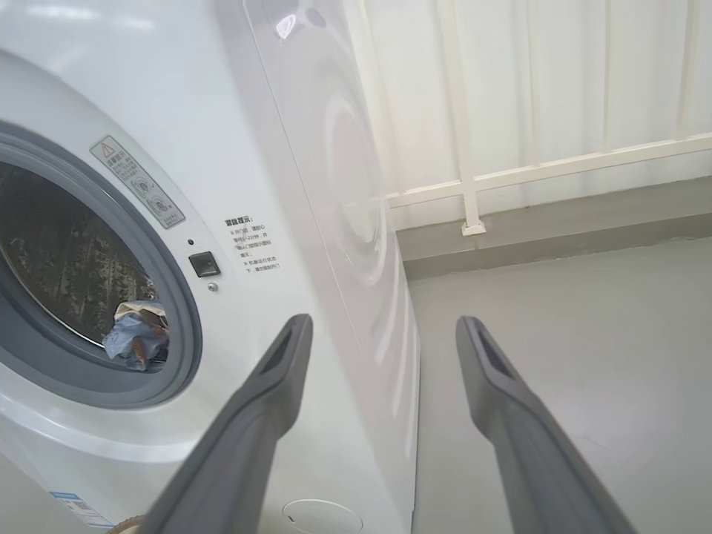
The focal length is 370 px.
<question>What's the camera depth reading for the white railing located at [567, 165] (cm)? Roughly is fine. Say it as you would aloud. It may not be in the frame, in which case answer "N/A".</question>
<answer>One hundred eight centimetres</answer>
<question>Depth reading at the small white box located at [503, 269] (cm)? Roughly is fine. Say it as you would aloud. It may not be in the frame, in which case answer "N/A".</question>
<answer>N/A</answer>
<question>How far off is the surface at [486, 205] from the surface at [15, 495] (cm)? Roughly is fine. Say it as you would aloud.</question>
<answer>One hundred fifty-four centimetres</answer>
